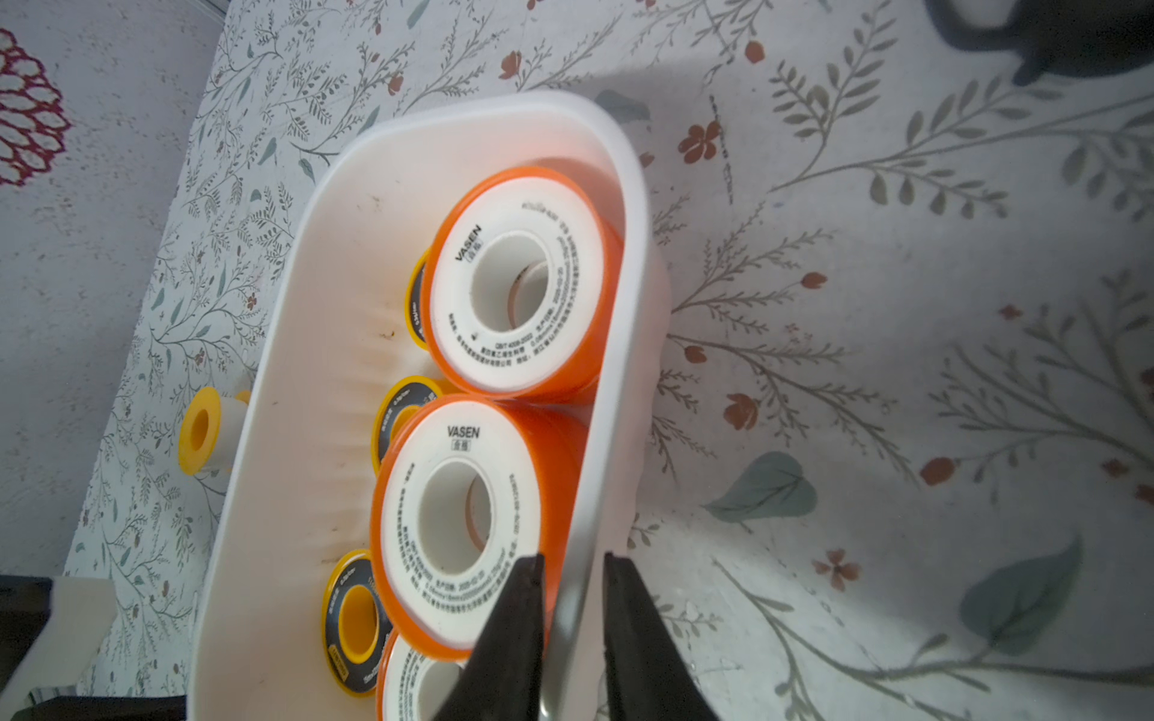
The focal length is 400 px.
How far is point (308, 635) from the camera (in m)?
0.184
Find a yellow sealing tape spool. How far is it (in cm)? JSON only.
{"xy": [354, 622], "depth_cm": 18.4}
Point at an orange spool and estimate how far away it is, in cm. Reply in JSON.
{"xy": [523, 231], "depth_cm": 13.2}
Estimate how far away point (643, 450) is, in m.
0.152
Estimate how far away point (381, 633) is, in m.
0.178
